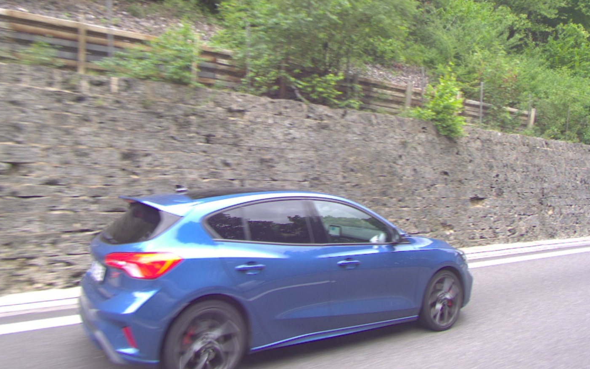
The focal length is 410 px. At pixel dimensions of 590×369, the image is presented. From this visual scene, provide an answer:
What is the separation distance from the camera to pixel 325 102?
9354 millimetres

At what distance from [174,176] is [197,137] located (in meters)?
0.79

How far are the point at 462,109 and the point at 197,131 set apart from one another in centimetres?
916

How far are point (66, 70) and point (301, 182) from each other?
4395 mm

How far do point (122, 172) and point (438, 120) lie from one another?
7.92 m

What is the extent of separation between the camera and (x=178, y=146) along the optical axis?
267 inches

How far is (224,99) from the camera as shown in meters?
7.44

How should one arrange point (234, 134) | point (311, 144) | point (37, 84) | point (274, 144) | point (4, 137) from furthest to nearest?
point (311, 144), point (274, 144), point (234, 134), point (37, 84), point (4, 137)

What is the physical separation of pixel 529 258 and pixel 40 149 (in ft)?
30.4

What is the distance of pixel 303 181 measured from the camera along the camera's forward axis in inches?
317

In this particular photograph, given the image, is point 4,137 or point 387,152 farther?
point 387,152

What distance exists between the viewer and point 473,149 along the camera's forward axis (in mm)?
11561

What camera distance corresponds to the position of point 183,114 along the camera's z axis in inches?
273

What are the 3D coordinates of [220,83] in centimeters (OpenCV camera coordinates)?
(-143, -186, 789)

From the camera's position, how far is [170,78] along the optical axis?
7.18 m

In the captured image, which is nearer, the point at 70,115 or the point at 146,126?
the point at 70,115

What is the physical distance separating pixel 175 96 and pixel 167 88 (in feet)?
0.66

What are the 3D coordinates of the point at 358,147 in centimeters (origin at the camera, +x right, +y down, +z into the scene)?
(135, -77, 907)

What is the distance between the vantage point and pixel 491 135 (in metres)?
12.3

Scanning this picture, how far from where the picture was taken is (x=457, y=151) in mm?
11170

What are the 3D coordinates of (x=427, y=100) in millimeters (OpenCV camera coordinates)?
(3577, -2200, 11566)

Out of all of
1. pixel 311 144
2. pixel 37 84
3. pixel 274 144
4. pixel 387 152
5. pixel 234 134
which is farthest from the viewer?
pixel 387 152

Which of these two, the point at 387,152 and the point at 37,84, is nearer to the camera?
the point at 37,84
